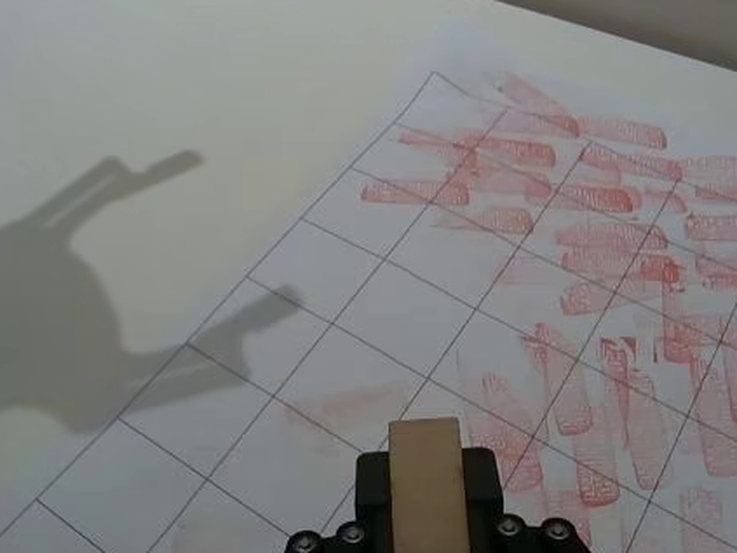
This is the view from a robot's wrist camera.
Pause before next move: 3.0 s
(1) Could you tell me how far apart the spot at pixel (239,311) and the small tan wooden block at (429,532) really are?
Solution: 12.4 cm
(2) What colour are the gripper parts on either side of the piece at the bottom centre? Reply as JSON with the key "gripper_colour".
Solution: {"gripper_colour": "black"}
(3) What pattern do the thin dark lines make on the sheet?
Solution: a grid
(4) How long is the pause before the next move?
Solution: 3.0 s
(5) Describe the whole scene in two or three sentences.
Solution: A white sheet with ruled lines lies on a pale surface, with many red printed marks mostly on its right side. Black gripper parts and a tan, flat-sided piece show at the bottom edge. A large grey shadow with two prongs falls across the left side.
